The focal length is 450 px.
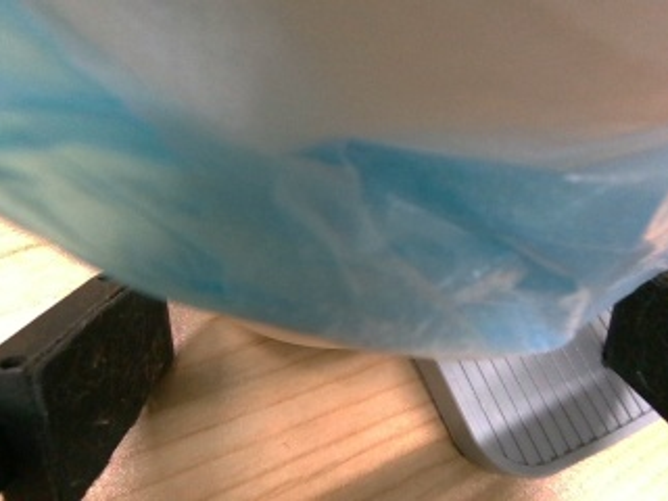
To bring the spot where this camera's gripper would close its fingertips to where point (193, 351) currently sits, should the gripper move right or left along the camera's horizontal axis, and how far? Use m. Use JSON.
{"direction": "left", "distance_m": 0.042}

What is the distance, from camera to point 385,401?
98 mm

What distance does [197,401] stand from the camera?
0.311ft

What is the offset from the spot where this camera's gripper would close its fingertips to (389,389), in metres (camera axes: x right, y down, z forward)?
(0.001, 0.023, -0.014)

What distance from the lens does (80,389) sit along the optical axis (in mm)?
63

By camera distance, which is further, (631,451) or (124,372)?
(631,451)

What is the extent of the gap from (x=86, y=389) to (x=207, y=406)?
0.111ft

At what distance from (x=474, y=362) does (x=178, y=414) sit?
0.064 metres

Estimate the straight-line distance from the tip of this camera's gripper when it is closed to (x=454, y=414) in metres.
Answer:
0.036

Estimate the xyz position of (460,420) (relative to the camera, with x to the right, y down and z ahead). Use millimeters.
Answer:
(26, 35, 93)

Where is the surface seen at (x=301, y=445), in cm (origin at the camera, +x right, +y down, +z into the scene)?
(-0.7, 4.0, 9.2)

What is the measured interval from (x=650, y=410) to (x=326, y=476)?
0.215ft

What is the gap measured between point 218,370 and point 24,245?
0.057 m

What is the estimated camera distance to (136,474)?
0.087 metres

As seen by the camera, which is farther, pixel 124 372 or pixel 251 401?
pixel 251 401

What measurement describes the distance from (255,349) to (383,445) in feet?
0.112

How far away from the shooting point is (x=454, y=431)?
9.5 centimetres

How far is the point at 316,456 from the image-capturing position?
0.300 feet

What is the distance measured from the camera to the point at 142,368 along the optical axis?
7.9cm

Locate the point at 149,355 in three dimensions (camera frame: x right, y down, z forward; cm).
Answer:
(-3.3, 1.9, 8.0)

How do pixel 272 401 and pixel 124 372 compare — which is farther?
pixel 272 401

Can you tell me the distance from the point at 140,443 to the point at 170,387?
12 millimetres

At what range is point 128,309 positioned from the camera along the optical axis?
2.93 inches

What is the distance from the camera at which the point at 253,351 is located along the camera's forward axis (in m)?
0.101
